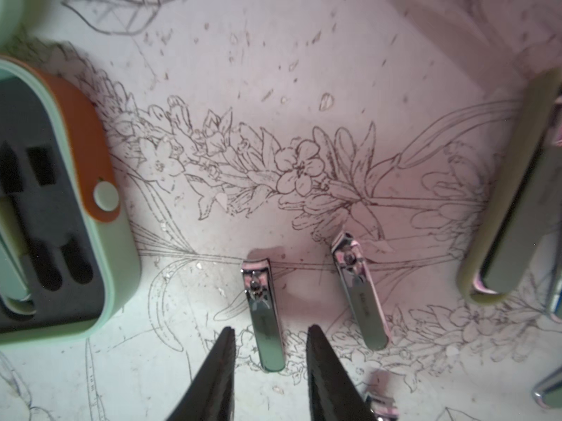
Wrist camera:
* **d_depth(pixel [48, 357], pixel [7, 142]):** 36 mm
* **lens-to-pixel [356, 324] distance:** 109 mm
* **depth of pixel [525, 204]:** 91 mm
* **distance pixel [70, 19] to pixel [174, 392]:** 171 mm
